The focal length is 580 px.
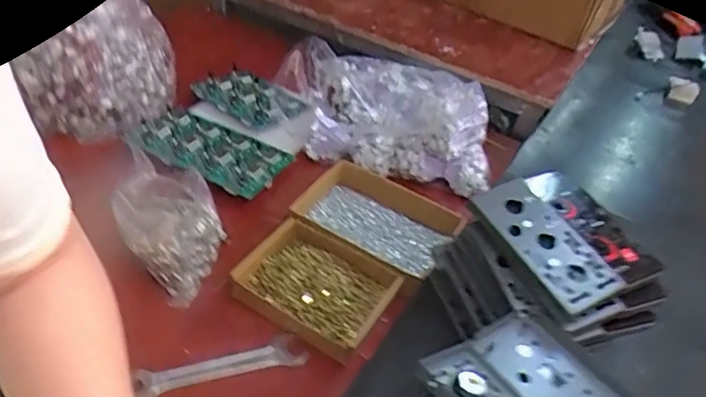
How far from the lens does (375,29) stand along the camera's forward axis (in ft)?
3.706

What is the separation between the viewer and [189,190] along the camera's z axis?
0.715m

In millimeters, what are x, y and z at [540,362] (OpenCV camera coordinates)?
(167, 146, 513)

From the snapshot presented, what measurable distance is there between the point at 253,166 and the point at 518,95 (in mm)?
467

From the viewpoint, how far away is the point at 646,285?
0.570m

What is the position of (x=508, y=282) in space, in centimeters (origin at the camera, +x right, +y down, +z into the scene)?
(15.5, 8.3, 57.3)

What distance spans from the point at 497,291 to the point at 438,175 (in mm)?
352

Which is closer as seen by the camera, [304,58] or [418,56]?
[304,58]

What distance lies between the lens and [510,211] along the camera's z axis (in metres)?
0.594

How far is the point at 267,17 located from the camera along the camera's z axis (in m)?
1.188

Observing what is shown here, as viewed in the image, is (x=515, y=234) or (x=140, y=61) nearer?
(x=515, y=234)

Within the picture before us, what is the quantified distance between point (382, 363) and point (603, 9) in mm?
823

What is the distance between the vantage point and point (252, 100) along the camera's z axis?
3.262 feet

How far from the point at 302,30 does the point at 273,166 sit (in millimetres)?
373

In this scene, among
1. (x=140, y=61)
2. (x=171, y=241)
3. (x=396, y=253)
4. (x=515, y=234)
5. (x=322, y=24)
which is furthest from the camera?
(x=322, y=24)

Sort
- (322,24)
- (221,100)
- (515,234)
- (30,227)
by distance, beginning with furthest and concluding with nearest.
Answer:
(322,24) → (221,100) → (515,234) → (30,227)

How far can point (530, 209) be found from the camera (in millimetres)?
587

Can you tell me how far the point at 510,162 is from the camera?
94.8cm

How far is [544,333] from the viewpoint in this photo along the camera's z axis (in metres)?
0.537

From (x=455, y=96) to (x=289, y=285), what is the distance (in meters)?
0.366

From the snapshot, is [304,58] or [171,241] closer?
[171,241]

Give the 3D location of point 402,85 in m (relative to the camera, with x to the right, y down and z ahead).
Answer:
(0.082, -0.186, 0.954)

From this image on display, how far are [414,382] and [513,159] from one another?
0.574 meters
